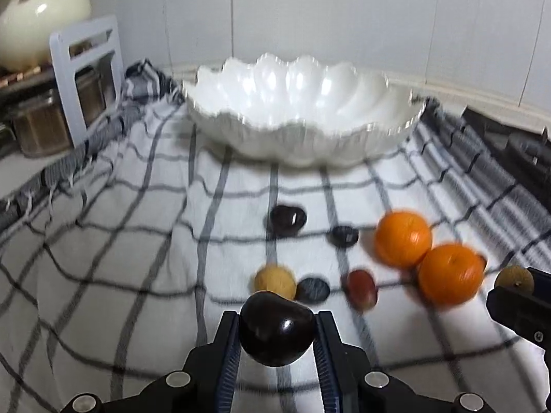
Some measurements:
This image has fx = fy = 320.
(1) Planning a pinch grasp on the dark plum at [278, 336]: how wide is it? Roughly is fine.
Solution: 3 cm
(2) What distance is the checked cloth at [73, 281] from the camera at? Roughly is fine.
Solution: 21 cm
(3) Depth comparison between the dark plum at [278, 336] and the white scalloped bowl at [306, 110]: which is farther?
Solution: The white scalloped bowl
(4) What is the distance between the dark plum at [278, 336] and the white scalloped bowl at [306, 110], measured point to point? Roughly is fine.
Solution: 39 cm
